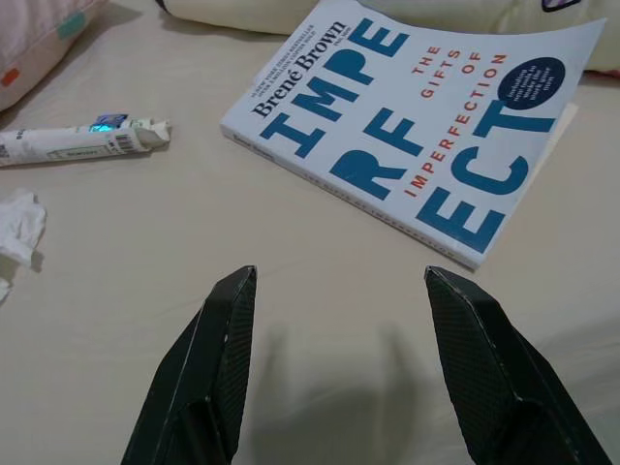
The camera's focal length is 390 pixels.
Q: Estimate the distance between the camera and the surface at (389,342).
[1] 0.339 m [2] 0.193 m
A: 2
Q: does the camera sit more than 0.09 m from the surface at (290,346)
[1] No [2] Yes
A: 2
Q: If I'm looking through this camera, how far away is the surface at (446,118)?
[1] 0.248 m [2] 0.121 m
A: 1
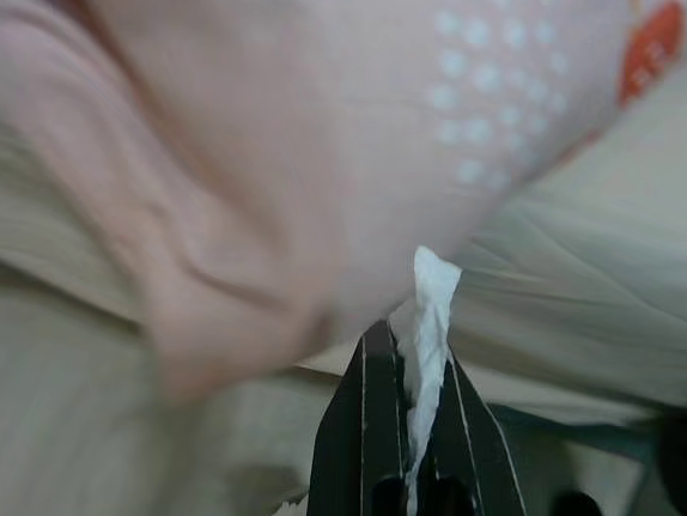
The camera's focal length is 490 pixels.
Q: Estimate the distance between the camera and the surface at (488,481).
[1] 0.039 m [2] 0.065 m
A: 2
Q: does the camera sit more than 0.19 m from the surface at (414,226)
[1] Yes [2] No
A: 2
Q: If I'm looking through this camera, how far away is the surface at (362,465)?
[1] 0.119 m [2] 0.068 m
A: 2
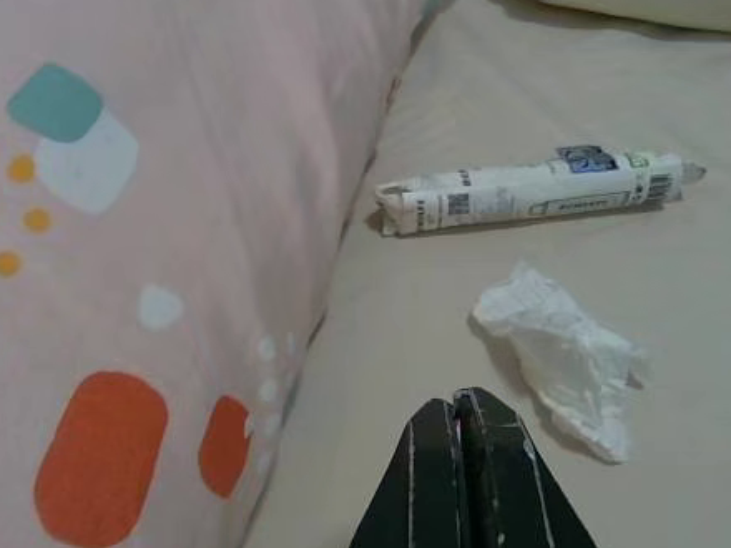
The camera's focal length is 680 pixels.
Q: Estimate the distance between the camera and the surface at (318,308).
[1] 0.239 m [2] 0.123 m
A: 1
Q: does the camera sit more than 0.48 m from the surface at (705,241)
[1] No [2] Yes
A: 1
Q: If I'm looking through this camera, how far away is the surface at (175,296)?
[1] 0.745 m [2] 0.285 m [3] 0.176 m [4] 0.460 m
A: 3
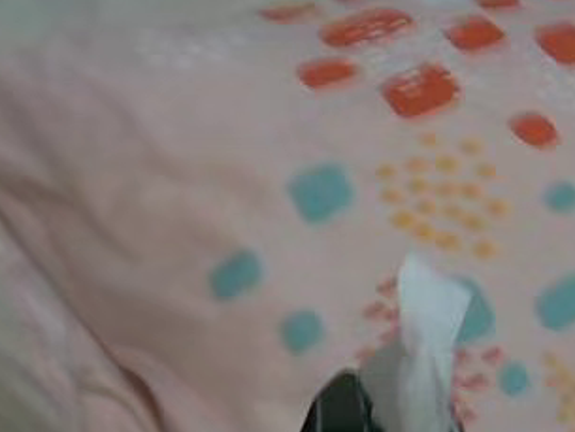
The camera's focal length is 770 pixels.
Q: Estimate the distance between the camera and the surface at (40,46).
[1] 1.486 m [2] 2.893 m [3] 0.392 m [4] 0.763 m
A: 3
Q: does the camera sit more than 0.1 m from the surface at (164,240)
[1] No [2] Yes
A: 2
Q: If I'm looking through this camera, how far away is the surface at (570,334)?
[1] 0.198 m [2] 0.278 m
A: 2
